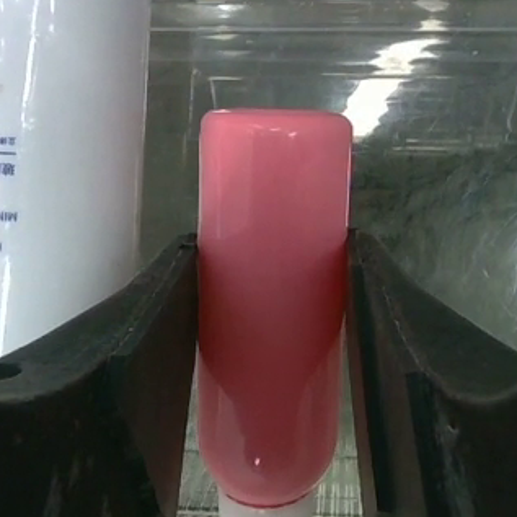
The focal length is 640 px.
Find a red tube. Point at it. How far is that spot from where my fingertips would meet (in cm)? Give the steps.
Where the fingertips would meet: at (283, 253), depth ≈ 14.9 cm
Red tube: at (276, 165), depth ≈ 12.7 cm
Forward = object depth - fingertip depth = 12.7 - 14.9 = -2.2 cm
Right of the fingertips ≈ -0.1 cm
Down from the fingertips ≈ -2.0 cm
Straight-line distance = √(forward² + right² + down²) = √((-2.2)² + (-0.1)² + (-2.0)²) = 3.0 cm
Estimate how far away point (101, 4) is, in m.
0.137
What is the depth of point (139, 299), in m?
0.103
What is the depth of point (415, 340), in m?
0.085
